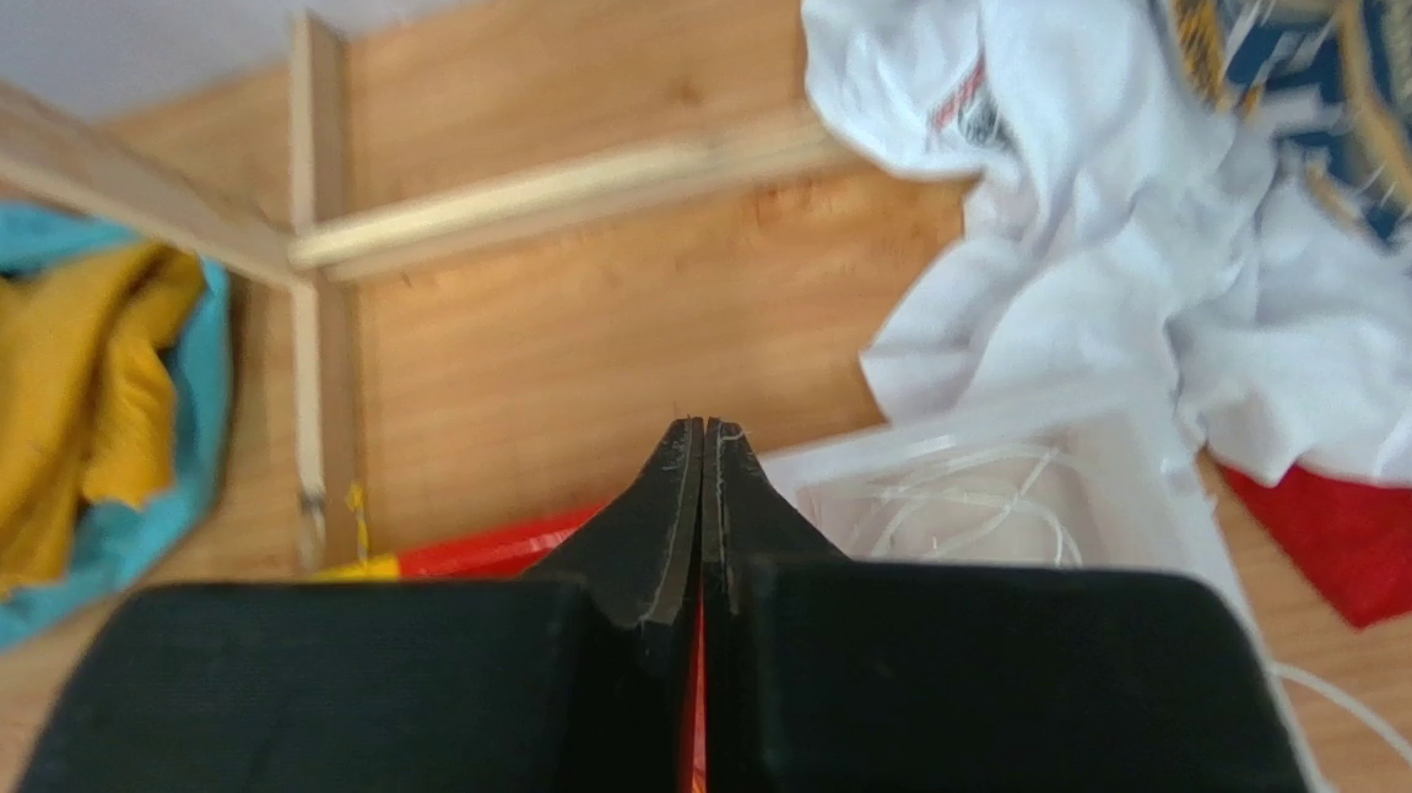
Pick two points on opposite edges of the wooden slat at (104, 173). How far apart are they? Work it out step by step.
Physical span ≈ 2.5 cm
Opposite edges: (86, 211), (119, 143)
Span in pixels = √((119 - 86)² + (211 - 143)²) = 76 px
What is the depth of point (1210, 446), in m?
0.269
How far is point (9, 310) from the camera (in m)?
0.361
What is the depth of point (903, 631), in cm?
3.2
